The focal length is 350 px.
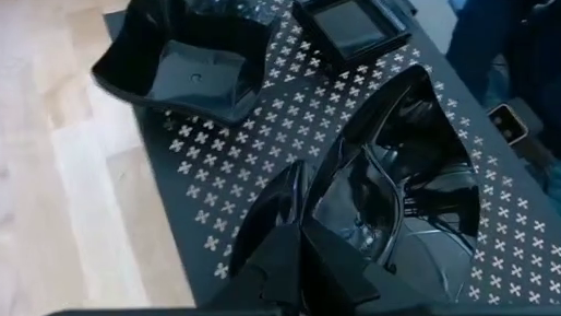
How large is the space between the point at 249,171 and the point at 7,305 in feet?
0.853

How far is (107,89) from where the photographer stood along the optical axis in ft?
0.590

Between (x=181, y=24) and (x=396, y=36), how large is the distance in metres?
0.144

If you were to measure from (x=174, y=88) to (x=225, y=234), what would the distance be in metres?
0.094

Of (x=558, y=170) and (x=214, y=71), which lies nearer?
(x=214, y=71)

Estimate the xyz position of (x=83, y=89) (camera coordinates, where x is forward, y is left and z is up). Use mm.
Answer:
(392, 225, 79)

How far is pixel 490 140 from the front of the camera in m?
0.249

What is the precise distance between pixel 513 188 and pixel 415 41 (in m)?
0.128

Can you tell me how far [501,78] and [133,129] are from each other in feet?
2.067

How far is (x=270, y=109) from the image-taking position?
236 mm

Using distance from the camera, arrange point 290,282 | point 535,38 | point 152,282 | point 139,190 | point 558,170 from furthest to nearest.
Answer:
point 558,170, point 535,38, point 139,190, point 152,282, point 290,282

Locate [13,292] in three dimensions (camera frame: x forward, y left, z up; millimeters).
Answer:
(292, 236, -118)

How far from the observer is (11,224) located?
1.038 feet

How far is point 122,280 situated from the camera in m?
0.310

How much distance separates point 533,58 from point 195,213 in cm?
64.6

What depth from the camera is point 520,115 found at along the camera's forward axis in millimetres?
399

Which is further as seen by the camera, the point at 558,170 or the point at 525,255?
the point at 558,170

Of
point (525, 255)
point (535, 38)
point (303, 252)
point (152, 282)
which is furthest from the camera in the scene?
point (535, 38)

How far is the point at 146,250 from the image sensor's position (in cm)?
32.5

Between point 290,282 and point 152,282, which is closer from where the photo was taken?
point 290,282

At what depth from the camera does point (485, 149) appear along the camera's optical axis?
0.245 meters

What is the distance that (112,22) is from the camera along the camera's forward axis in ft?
0.814

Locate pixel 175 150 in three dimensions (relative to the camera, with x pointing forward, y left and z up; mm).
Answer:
(211, 64, 5)
